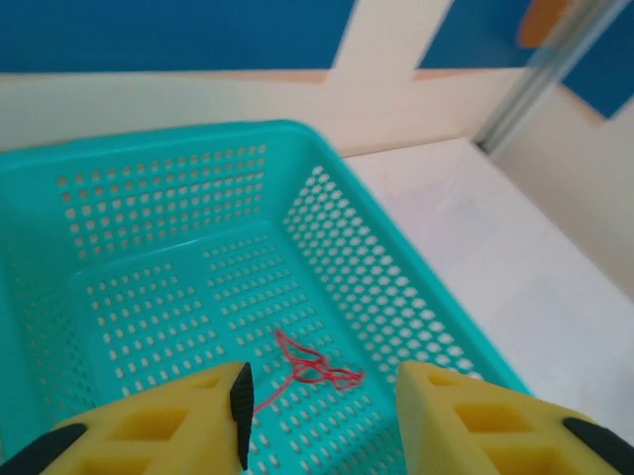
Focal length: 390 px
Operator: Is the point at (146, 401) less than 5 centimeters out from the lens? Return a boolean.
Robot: False
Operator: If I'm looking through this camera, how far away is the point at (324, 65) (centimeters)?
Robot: 38.8 centimeters.
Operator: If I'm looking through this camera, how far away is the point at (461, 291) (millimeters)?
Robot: 437 millimeters.
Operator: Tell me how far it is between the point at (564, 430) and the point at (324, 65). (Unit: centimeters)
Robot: 38.6 centimeters.
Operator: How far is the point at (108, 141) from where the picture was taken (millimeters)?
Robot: 276 millimeters.
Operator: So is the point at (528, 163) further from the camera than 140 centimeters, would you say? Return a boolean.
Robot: False
